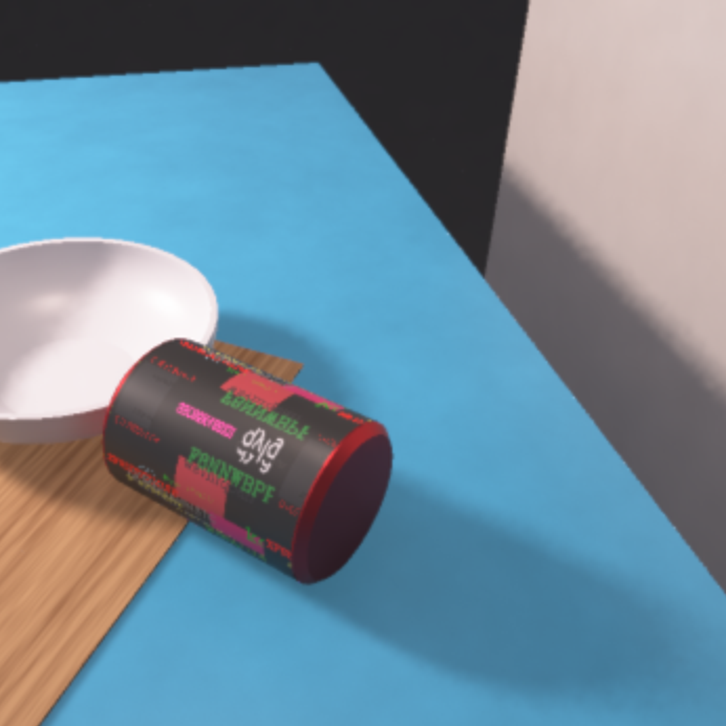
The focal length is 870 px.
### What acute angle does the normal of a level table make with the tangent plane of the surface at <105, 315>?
approximately 65 deg

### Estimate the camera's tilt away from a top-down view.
approximately 54 deg

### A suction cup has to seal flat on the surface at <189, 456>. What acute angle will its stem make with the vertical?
approximately 57 deg

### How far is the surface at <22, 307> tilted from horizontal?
approximately 32 deg

